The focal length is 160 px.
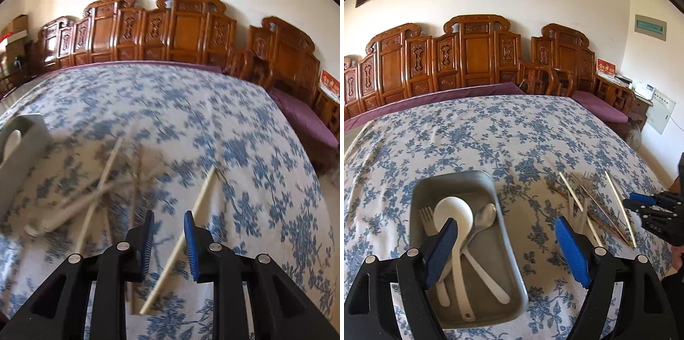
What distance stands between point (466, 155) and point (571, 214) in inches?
9.84

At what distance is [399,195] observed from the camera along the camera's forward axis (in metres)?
0.25

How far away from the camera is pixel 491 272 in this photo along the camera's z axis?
0.18 meters

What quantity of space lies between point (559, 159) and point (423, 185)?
28.9 centimetres

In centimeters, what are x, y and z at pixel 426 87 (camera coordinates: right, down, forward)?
(-66.6, -65.5, 100.2)

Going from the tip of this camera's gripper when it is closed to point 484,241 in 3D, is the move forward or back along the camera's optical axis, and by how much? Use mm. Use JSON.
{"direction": "forward", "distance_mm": 86}

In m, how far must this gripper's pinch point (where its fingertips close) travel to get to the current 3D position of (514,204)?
0.14

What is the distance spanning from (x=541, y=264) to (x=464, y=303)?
11.7 cm

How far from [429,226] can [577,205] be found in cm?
25.6

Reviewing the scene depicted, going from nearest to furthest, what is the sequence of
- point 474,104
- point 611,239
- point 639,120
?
point 611,239
point 474,104
point 639,120

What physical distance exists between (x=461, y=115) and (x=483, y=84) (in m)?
0.83

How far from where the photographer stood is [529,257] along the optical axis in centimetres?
20.5

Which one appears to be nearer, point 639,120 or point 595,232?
point 595,232

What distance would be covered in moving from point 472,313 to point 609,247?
0.767 ft

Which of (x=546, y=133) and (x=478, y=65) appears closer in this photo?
(x=546, y=133)

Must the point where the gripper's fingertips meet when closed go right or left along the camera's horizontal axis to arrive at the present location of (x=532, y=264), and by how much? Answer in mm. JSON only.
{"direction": "right", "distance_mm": 33}

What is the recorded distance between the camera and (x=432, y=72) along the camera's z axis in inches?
37.45

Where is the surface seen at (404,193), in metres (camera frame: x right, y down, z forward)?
(-0.211, 0.042, 0.256)

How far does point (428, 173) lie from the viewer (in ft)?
0.98

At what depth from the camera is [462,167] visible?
318 millimetres

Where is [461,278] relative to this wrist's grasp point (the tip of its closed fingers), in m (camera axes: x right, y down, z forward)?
(-0.056, 0.089, 0.026)

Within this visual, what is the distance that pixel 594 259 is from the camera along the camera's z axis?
64 millimetres

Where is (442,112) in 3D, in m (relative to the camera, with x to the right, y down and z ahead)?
(-0.250, -0.205, 0.502)

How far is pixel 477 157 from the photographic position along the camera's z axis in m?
0.34

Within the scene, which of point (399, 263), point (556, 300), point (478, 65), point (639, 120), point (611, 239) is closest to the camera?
point (399, 263)

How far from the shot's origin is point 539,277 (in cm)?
18.4
